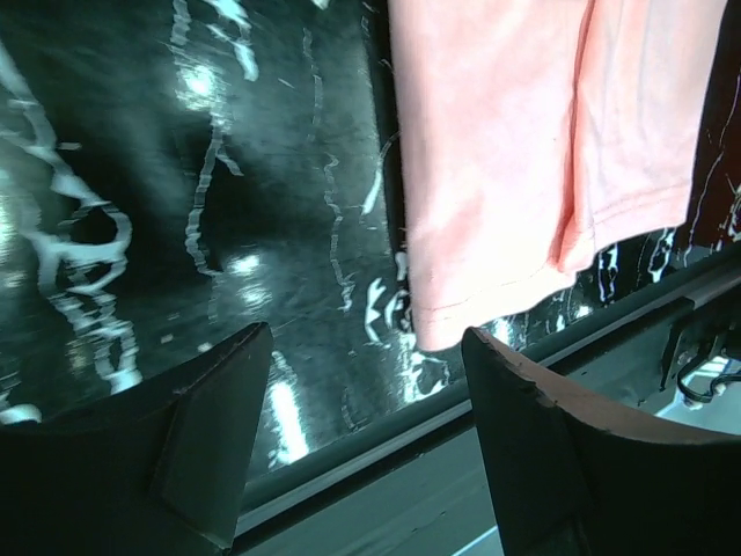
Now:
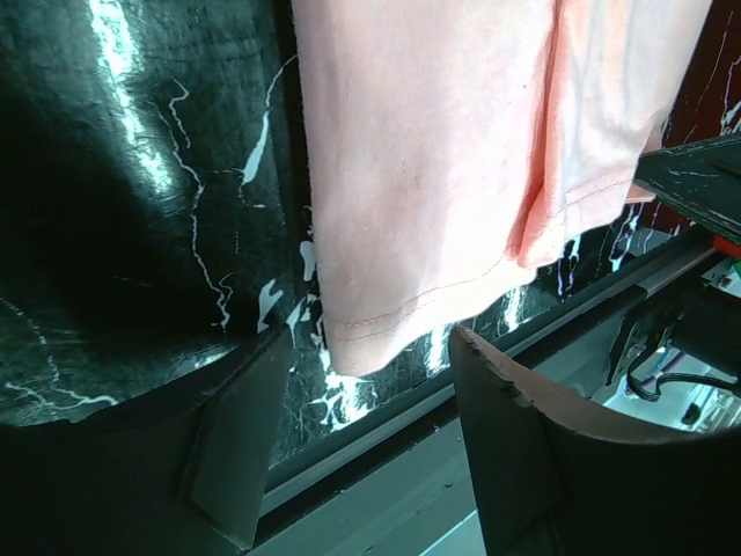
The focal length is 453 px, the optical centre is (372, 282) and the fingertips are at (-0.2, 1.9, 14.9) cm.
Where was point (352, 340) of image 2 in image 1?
[432, 322]
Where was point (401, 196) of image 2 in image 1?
[465, 219]
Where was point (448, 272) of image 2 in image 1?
[501, 274]
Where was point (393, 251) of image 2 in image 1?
[461, 257]
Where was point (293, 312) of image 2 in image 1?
[390, 302]
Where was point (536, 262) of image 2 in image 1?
[572, 268]
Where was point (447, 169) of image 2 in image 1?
[498, 201]
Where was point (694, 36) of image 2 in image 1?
[703, 85]
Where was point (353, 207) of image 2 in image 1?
[434, 228]
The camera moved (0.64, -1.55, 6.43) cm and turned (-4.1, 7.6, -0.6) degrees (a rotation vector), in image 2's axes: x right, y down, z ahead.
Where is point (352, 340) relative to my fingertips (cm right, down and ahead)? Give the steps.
In image 1: (432, 322)
Lens distortion: small
Corrected for the turn = (432, 322) rotated by (4.1, -7.6, 0.6) degrees = (371, 290)
Disparity in y = 290 − 340 = -50 px
Pixels from centre = 290 − 282 = 8 px
Depth = (focal length × move down − pixels from centre × move ahead) / disparity = (453 × (-1.55) − 8 × 6.43) / (-50) = (-702.15 − 51.44) / (-50) = -753.59 / (-50) = 15.1 cm
Right of the camera = (x − centre x) × depth / focal length = (352 − 372) × 15.1 / 453 = -0.7 cm
Down from the camera = (y − centre y) × depth / focal length = (340 − 282) × 15.1 / 453 = 1.9 cm
Offset = (right, down, depth) − fingertips = (-0.7, 1.9, 15.1) − (-0.2, 1.9, 14.9) = (-0.5, 0.0, 0.2) cm
If I closed now, would that point be between the fingertips? yes
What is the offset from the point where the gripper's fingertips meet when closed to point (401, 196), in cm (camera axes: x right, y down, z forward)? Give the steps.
In image 1: (465, 219)
Lens distortion: small
Corrected for the turn = (465, 219) rotated by (4.1, -7.6, 0.6) degrees = (405, 188)
Disparity in y = 188 − 196 = -8 px, too small to triangulate
Depth by eye ≈ 13.6 cm
Right of the camera = (x − centre x) × depth / focal length = (401 − 372) × 13.6 / 453 = 0.9 cm
Down from the camera = (y − centre y) × depth / focal length = (196 − 282) × 13.6 / 453 = -2.6 cm
Offset = (right, down, depth) − fingertips = (0.9, -2.6, 13.6) − (-0.2, 1.9, 14.9) = (1.1, -4.5, -1.3) cm
If I closed now, would that point be between the fingertips? no
